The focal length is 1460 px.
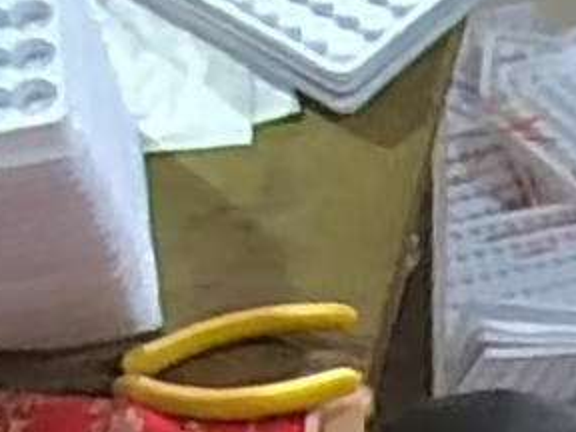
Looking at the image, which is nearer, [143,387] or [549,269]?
[143,387]

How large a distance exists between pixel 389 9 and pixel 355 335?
0.128 metres

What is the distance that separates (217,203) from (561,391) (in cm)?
41.3

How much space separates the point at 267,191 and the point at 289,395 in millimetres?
101

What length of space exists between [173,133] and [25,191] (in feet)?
0.403

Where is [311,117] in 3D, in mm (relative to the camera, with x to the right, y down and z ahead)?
(8, -34, 501)

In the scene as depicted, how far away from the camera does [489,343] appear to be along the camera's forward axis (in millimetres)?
832

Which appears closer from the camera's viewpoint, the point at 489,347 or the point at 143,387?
the point at 143,387

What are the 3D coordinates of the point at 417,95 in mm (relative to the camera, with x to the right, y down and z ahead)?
(44, -41, 503)

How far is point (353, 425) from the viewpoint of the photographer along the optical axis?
15.82 inches

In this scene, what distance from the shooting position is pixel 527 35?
41.63 inches

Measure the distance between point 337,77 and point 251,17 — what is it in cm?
4.3

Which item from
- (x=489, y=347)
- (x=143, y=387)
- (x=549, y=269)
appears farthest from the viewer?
(x=549, y=269)

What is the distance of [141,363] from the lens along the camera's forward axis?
433 mm

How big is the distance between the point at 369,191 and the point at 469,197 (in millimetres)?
499

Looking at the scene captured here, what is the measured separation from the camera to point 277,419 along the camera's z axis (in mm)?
402

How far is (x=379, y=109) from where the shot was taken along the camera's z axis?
1.626ft

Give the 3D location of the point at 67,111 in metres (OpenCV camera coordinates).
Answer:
(-0.057, -0.027, 0.375)

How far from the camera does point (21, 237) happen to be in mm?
397

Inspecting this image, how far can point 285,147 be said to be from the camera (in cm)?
49.4

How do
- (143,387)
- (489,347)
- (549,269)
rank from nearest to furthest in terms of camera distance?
1. (143,387)
2. (489,347)
3. (549,269)

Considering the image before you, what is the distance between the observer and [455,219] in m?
0.960
